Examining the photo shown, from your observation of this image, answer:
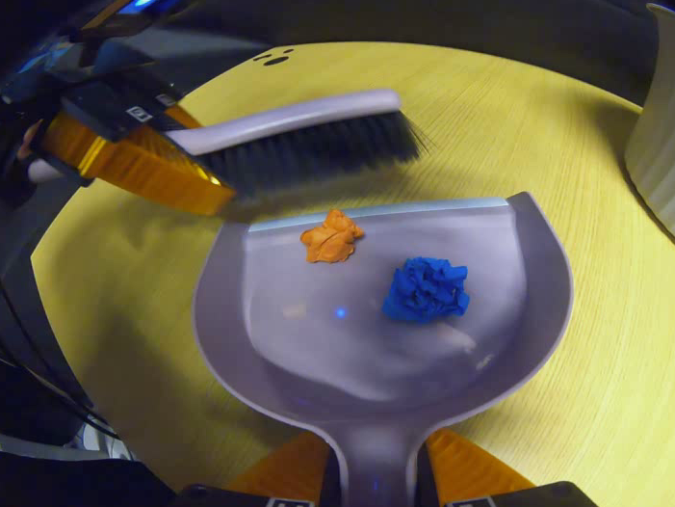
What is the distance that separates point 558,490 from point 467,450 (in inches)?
1.85

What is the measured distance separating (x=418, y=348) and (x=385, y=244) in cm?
7.2

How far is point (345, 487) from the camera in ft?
0.244

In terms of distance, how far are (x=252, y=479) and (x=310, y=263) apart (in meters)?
0.142

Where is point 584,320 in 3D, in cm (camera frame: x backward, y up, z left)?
(-13.6, -4.1, -14.6)

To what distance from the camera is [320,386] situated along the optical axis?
0.506 feet

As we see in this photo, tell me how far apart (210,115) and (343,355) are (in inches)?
13.72

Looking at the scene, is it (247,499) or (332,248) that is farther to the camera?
(332,248)

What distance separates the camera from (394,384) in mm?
146

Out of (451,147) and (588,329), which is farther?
(451,147)

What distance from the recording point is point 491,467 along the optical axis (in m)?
0.073

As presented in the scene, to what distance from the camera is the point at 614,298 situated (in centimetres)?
13.5

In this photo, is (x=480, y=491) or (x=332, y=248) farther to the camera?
(x=332, y=248)

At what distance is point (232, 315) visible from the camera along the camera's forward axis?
0.593ft

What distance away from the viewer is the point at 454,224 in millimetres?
177

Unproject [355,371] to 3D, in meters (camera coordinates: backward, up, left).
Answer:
(-0.155, -0.072, -0.009)

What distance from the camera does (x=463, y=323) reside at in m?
0.152

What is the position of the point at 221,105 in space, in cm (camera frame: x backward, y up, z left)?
(-32.9, 21.4, 15.0)

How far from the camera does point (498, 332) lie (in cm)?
14.4

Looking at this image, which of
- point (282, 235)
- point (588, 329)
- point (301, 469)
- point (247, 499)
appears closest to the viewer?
point (247, 499)

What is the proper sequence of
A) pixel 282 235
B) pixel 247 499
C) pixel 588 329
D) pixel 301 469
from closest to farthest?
1. pixel 247 499
2. pixel 301 469
3. pixel 588 329
4. pixel 282 235

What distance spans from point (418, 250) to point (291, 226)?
0.085 m

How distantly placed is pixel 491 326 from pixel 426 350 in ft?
0.129
